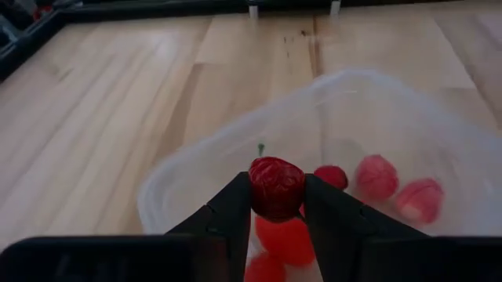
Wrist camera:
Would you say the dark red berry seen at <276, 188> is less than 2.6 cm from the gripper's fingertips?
yes
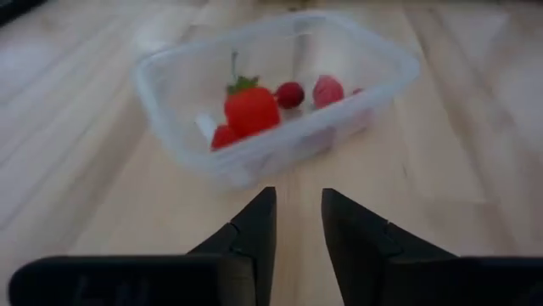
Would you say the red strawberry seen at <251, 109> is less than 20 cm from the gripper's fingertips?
yes
